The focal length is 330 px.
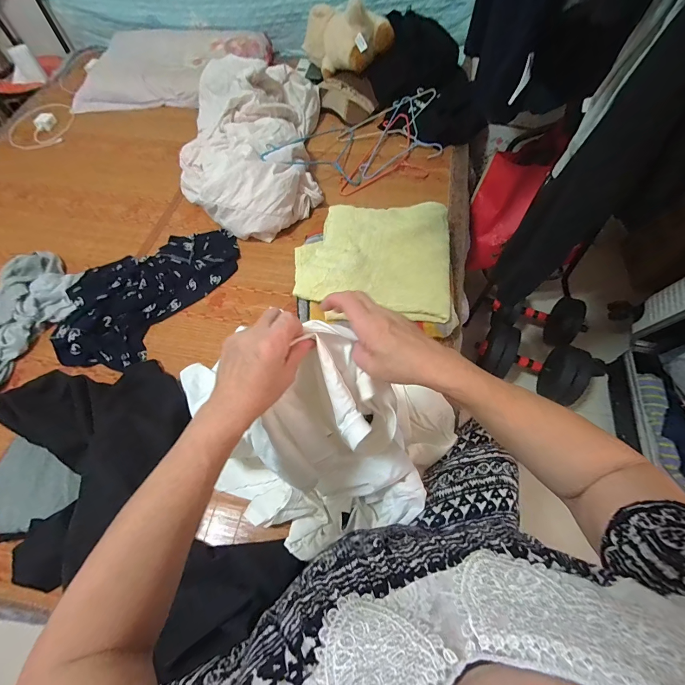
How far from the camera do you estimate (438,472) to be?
1.945 feet

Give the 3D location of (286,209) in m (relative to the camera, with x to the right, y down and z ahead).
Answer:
(-0.155, -0.367, 0.924)

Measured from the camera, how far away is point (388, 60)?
3.919 feet

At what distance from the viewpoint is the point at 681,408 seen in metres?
0.930

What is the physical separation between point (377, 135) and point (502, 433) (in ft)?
3.638

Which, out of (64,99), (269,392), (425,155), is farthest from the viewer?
(64,99)

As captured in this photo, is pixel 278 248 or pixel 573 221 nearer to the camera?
pixel 573 221

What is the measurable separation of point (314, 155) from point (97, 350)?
35.10 inches

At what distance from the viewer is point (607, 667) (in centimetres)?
16.3

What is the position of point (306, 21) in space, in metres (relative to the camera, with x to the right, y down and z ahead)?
(-0.136, -1.206, 1.261)

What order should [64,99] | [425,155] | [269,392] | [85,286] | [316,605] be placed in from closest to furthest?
1. [316,605]
2. [269,392]
3. [85,286]
4. [425,155]
5. [64,99]

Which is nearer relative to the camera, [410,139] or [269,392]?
[269,392]

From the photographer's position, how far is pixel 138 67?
1.276m

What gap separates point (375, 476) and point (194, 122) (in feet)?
4.455

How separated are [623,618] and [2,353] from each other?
1.134 meters

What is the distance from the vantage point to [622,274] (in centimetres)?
124.6

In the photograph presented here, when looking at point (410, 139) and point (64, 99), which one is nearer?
point (410, 139)

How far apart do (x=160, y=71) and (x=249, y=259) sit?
3.268 ft

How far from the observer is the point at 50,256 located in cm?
90.2

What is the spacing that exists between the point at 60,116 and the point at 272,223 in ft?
3.519

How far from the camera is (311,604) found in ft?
0.824

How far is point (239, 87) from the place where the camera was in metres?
0.980

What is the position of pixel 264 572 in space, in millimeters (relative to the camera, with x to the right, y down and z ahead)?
(-127, 374, 537)
